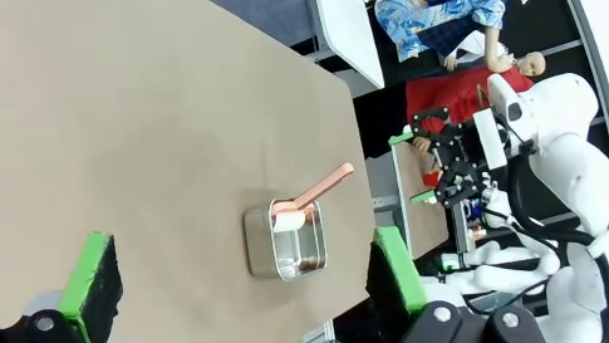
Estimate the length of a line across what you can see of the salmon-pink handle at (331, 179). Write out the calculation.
Real span ≈ 11.0 cm
Opposite edges: (295, 206), (352, 165)
Span in pixels = √((352 − 295)² + (206 − 165)²) = 70 px
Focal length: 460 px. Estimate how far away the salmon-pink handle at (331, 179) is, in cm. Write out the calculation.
Depth = focal length × real span ÷ span in pixels = 460 × 11.0 ÷ 70 = 72.3 cm
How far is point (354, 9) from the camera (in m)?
1.701
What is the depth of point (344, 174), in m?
0.673
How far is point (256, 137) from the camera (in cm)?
78.2
